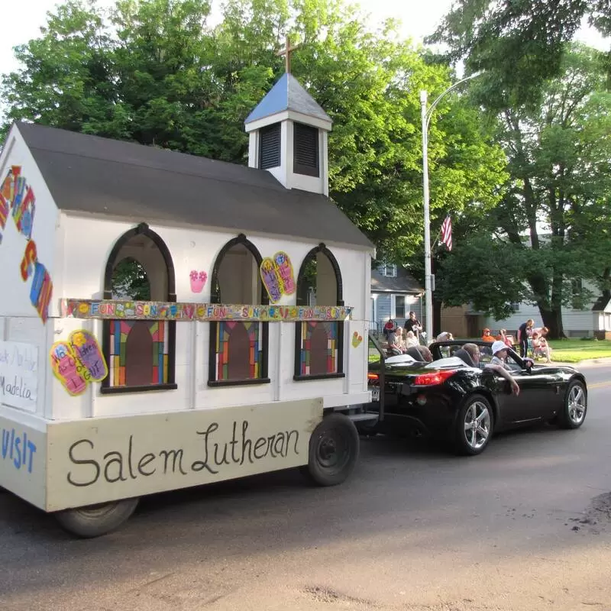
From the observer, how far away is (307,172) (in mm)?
6840

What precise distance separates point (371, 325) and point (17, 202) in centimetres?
3442

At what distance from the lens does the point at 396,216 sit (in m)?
21.9

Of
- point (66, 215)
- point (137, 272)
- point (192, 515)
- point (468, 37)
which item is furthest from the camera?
point (137, 272)

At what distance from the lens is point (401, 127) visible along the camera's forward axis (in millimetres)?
21703

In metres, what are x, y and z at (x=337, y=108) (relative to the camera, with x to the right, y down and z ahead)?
(1.09, -6.62, 20.83)

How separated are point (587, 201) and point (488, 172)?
1578 centimetres

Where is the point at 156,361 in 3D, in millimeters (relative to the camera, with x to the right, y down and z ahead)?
(-1136, 429, 4750)

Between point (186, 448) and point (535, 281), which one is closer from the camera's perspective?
point (186, 448)

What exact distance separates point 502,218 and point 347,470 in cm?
3625

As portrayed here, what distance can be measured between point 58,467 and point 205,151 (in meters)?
16.0

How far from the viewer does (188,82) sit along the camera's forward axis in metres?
19.8

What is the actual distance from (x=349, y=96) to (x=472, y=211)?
12.1 m

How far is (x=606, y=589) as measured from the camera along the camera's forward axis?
3.73 metres

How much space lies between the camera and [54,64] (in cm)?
1892

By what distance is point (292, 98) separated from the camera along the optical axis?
22.7 ft

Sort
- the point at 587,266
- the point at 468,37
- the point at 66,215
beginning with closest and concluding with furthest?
the point at 66,215, the point at 468,37, the point at 587,266

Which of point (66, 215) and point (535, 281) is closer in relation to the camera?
point (66, 215)

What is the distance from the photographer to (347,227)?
6.38 metres

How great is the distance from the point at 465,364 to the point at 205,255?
159 inches

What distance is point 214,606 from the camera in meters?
3.48

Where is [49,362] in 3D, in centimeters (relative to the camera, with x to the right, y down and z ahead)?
(-175, 39, 425)
